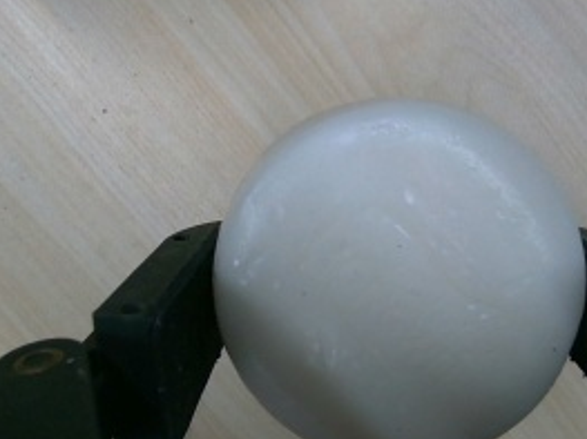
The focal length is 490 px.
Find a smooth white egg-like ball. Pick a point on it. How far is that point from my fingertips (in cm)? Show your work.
Where the fingertips would meet: pixel (385, 252), depth ≈ 11.2 cm
Smooth white egg-like ball: pixel (398, 268), depth ≈ 7.5 cm
Ahead = object depth - fingertip depth = 7.5 - 11.2 = -3.7 cm
Right of the fingertips ≈ -0.1 cm
Down from the fingertips ≈ 0.0 cm
Distance = sqrt(ahead^2 + right^2 + down^2) = sqrt((-3.7)^2 + (-0.1)^2 + 0.0^2) = 3.7 cm
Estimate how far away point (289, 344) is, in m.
0.079
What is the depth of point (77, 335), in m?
0.178
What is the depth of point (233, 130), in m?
0.168
